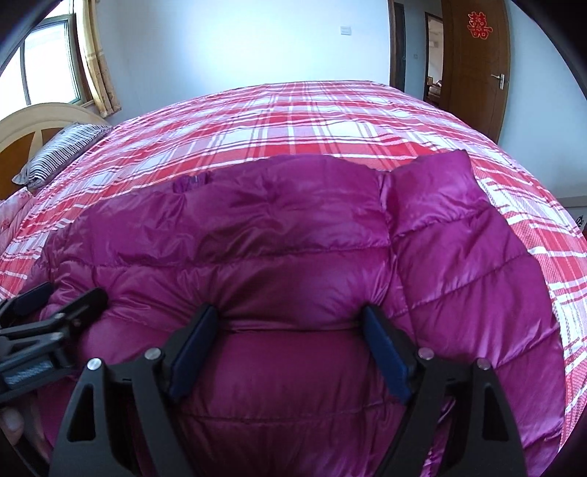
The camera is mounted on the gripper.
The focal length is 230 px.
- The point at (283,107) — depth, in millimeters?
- 444 millimeters
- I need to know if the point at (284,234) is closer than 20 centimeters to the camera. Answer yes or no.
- yes
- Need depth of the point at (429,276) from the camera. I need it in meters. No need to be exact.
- 0.11 meters
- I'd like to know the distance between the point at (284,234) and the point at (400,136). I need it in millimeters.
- 296 millimeters
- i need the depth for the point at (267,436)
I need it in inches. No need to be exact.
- 3 inches
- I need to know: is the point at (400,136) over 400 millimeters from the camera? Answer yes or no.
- no
